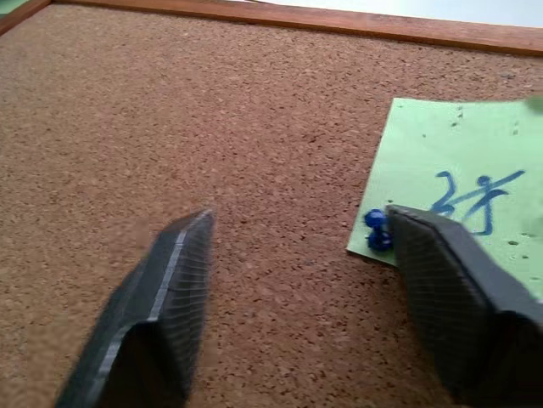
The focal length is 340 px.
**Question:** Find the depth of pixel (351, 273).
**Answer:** Approx. 100 mm

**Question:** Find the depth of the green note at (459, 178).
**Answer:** Approx. 111 mm

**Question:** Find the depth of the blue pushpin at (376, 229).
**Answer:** Approx. 101 mm

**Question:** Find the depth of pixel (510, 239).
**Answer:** Approx. 97 mm

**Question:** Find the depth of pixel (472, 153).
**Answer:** Approx. 116 mm

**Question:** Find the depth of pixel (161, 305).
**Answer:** Approx. 65 mm

